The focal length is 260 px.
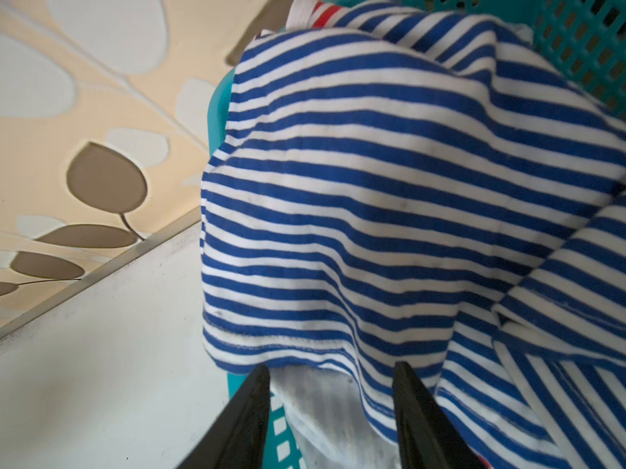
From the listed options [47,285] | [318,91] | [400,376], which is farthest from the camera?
[47,285]

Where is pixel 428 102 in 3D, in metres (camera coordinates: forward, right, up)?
(0.089, 0.041, 0.043)

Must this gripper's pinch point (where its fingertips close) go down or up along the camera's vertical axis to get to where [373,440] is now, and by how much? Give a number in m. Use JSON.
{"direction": "down", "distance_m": 0.046}

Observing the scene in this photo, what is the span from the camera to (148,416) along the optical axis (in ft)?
1.000

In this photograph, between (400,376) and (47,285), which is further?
(47,285)

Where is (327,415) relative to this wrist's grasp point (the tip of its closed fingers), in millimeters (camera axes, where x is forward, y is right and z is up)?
(37, 2, -36)

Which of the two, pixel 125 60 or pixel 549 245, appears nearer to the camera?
pixel 549 245

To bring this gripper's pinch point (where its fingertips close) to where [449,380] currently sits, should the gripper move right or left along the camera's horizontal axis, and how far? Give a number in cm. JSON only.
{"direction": "right", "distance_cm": 5.9}

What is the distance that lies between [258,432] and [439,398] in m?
0.088

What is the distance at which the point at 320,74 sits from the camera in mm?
110

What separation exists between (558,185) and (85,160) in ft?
1.208

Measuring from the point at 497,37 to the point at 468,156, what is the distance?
0.043 m

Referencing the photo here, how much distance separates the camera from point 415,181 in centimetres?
9.4

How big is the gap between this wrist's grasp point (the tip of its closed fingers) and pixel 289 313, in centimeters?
4.1

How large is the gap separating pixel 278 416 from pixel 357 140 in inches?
5.48

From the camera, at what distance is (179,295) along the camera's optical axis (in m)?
0.329

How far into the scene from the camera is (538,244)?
0.099m

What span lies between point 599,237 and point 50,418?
586mm

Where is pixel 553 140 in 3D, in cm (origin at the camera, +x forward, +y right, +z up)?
(9.1, 8.9, 3.3)

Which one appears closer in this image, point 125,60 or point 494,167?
point 494,167

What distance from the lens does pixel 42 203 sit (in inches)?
12.11

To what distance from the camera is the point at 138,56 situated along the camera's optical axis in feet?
0.676

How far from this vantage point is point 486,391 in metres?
0.110

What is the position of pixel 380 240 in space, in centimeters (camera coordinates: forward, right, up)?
(10.0, 2.7, -0.2)

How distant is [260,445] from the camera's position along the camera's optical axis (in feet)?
0.278

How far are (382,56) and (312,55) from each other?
0.114ft

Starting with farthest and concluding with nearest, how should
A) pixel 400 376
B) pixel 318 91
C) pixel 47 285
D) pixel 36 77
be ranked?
pixel 47 285, pixel 36 77, pixel 318 91, pixel 400 376
